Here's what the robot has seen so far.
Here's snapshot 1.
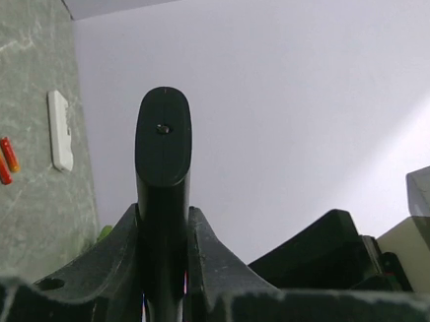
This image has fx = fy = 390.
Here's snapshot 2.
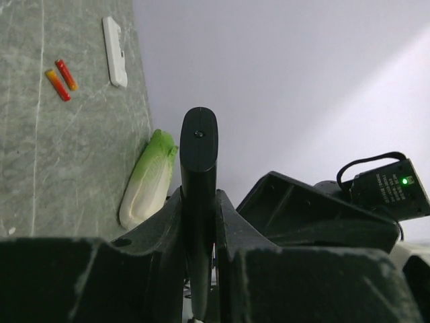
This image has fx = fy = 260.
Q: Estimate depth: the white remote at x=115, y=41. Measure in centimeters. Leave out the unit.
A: 51.5
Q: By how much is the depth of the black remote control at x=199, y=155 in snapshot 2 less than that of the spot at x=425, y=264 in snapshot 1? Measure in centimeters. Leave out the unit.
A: 8.9
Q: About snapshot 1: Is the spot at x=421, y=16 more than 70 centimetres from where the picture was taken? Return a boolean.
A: true
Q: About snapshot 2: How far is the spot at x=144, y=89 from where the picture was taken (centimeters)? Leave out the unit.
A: 71.5
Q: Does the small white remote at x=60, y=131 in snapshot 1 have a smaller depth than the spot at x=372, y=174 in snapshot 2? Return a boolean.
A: false
